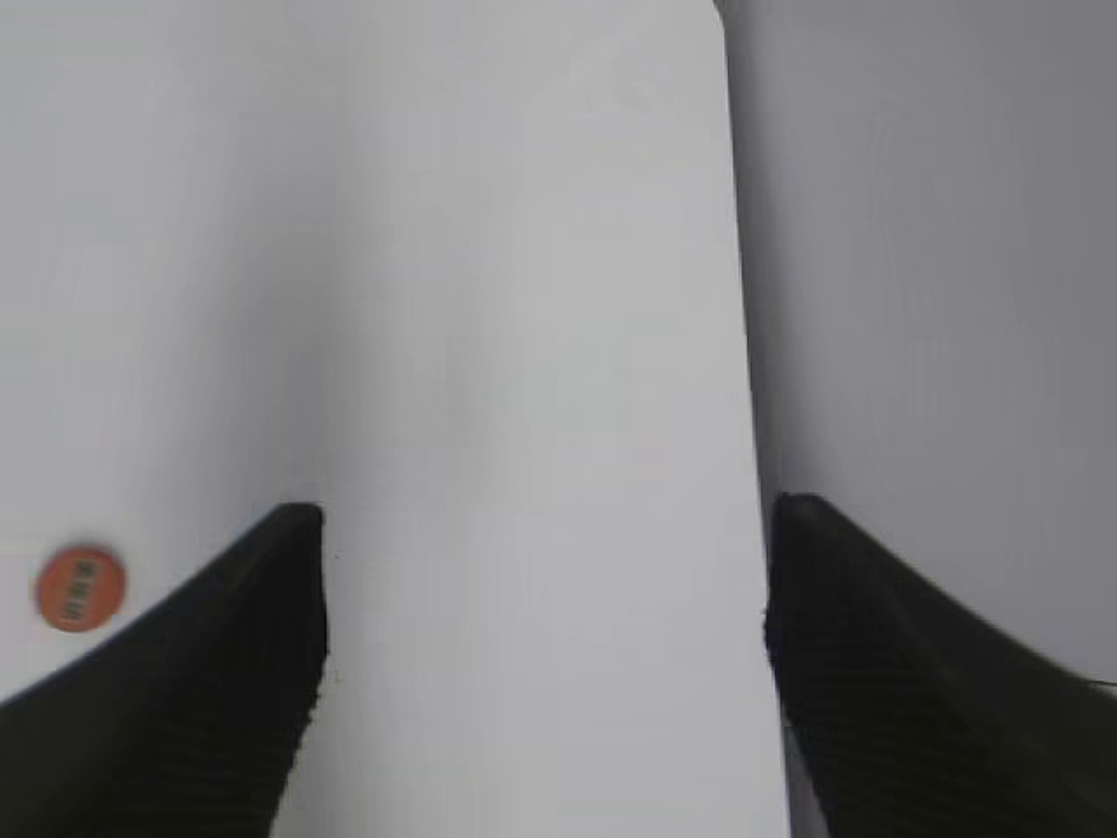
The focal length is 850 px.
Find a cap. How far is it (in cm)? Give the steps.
Position in the image: (79, 589)
Edge pixels: (80, 543), (80, 632)
Span in pixels = 632 − 543 = 89 px
Real span ≈ 3.1 cm
Distance from the camera = focal length × real span ÷ span in pixels = 850 × 3.1 ÷ 89 = 29.6 cm
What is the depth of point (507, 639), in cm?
36.0
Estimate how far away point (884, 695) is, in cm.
8.6
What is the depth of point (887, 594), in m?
0.091
